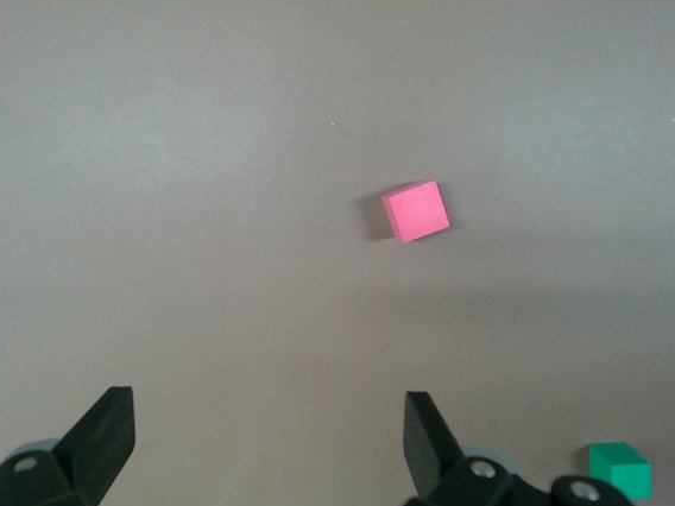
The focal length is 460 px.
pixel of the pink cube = column 414, row 210
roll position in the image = Not in view.
